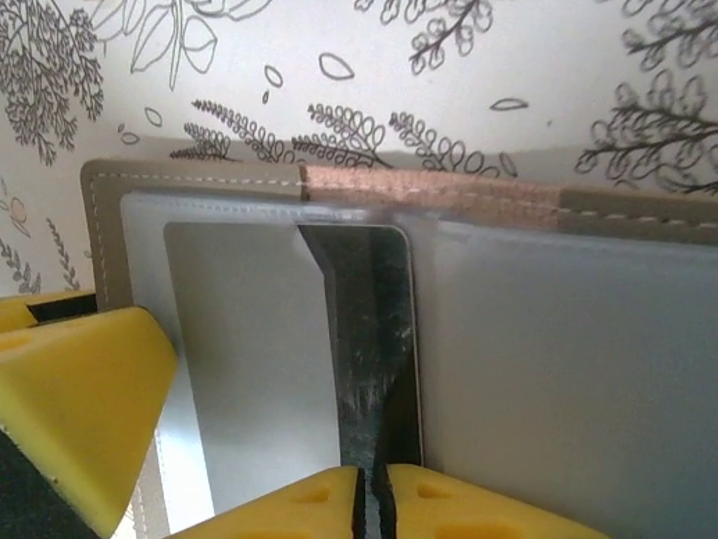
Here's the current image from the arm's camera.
1. Not the pixel distance, the real one: how far is the surface at (543, 21) from the surface at (129, 474), in centimetres?
~9.6cm
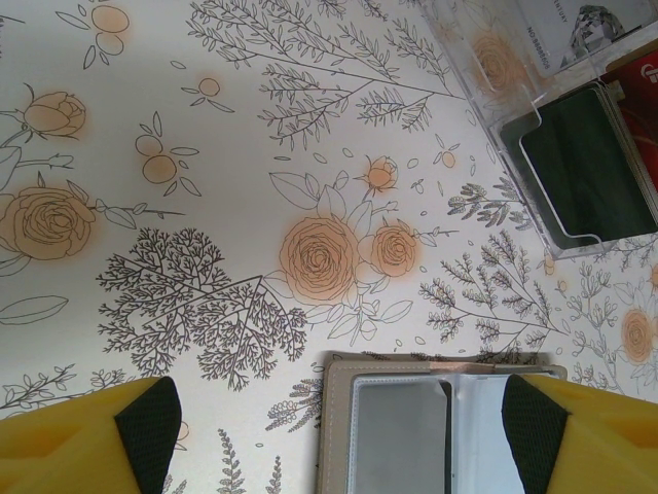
2. Not the pixel distance, the real one: how far is the surface at (364, 81) from the surface at (145, 24), in centimetres?
~10.3cm
